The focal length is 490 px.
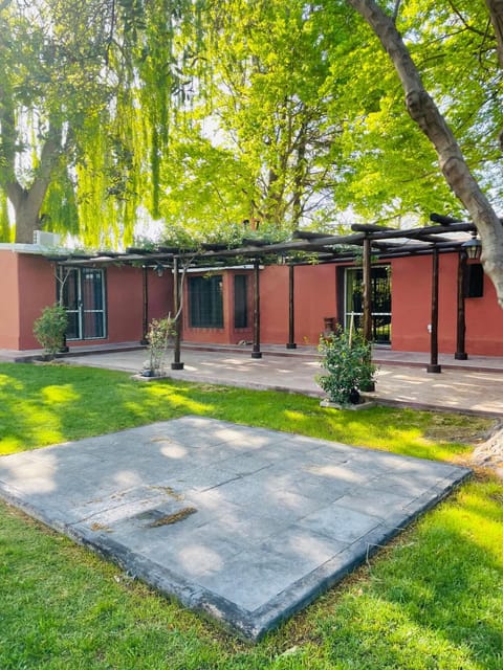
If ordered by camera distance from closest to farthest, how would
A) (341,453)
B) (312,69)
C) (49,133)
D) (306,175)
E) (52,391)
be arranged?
(341,453) → (49,133) → (52,391) → (312,69) → (306,175)

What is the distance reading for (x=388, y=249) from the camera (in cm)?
967

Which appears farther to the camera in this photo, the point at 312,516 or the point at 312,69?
the point at 312,69

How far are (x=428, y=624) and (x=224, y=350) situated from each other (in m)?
11.1

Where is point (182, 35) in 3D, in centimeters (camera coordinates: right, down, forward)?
(-78, -342, 553)

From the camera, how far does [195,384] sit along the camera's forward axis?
8.48m

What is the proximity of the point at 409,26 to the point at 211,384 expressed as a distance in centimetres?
769

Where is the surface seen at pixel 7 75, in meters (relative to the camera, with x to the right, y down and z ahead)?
(-2.56, -2.72, 5.09)

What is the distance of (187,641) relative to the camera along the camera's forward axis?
6.86 ft

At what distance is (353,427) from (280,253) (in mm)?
5797

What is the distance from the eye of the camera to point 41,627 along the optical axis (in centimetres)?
216

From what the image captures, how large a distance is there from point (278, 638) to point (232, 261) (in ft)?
35.6

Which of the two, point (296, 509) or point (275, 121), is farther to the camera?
point (275, 121)

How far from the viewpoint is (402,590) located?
2430mm

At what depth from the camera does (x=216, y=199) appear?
1692 cm

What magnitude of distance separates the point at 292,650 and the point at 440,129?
12.8ft

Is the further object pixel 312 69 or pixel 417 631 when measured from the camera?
pixel 312 69

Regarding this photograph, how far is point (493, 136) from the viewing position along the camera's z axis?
1012cm

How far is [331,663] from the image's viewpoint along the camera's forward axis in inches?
76.7

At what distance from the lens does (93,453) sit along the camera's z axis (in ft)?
15.2

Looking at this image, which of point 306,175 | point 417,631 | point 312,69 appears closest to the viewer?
point 417,631

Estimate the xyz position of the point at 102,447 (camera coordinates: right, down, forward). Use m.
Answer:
(-1.49, 1.13, 4.86)

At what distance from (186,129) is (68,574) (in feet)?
19.2
